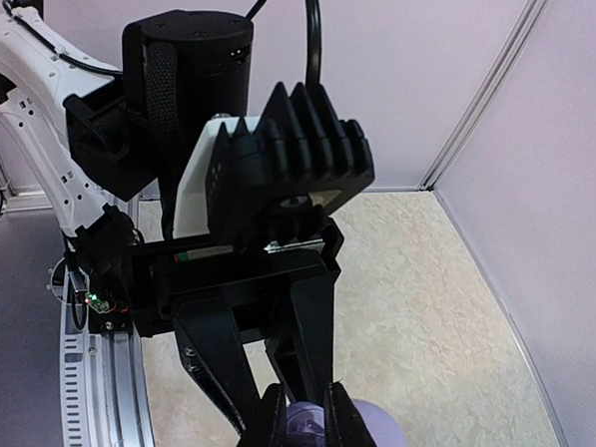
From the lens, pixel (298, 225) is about 9.9 cm away.
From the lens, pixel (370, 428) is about 9.4 cm away.
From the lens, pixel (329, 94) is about 59.7 cm away.
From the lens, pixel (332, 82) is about 57.6 cm away.
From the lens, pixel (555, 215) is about 54.6 cm away.
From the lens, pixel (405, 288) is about 62.2 cm away.
